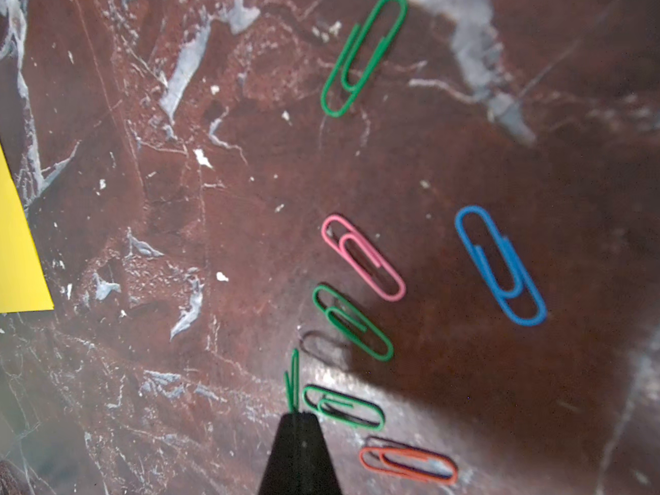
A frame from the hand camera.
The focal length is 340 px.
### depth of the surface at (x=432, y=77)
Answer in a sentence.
I'd estimate 0.079 meters.

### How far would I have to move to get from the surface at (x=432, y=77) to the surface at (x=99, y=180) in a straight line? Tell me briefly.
Approximately 0.144 meters.

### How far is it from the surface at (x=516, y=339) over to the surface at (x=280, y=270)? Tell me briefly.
0.066 meters

